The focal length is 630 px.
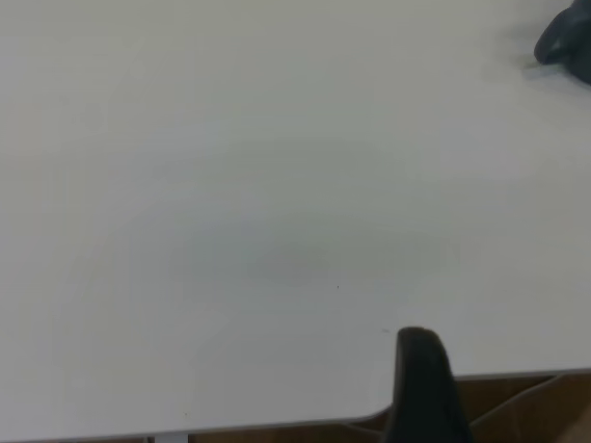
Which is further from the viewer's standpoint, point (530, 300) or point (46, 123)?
point (46, 123)

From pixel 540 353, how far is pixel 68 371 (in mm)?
342

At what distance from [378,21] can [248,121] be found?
0.162 meters

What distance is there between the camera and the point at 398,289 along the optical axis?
485 millimetres

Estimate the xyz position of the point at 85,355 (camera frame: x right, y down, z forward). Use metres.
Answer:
(-0.152, 0.097, 0.470)

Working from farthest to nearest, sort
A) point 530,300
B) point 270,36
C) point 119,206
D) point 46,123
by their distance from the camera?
point 270,36
point 46,123
point 119,206
point 530,300

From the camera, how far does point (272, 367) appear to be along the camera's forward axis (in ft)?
1.519

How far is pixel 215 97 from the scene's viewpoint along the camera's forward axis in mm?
567

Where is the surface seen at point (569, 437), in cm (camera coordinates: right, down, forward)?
(55.5, 43.7, 128.2)

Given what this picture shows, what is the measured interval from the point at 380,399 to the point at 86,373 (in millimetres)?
211

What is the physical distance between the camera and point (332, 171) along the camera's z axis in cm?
53.2

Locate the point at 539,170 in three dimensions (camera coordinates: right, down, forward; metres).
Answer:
(0.203, -0.043, 0.528)

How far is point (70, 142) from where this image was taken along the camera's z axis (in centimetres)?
54.9

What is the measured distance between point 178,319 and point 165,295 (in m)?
0.022

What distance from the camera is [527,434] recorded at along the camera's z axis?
128.7cm

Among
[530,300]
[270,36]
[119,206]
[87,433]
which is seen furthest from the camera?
[270,36]

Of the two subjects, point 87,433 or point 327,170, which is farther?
point 327,170

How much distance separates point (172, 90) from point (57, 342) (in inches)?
9.27

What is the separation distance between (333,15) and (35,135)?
28.9 centimetres

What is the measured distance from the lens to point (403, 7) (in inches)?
23.91

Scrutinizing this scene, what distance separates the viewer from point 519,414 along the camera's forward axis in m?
1.304

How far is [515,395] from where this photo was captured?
1321 mm

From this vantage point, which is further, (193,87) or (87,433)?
(193,87)
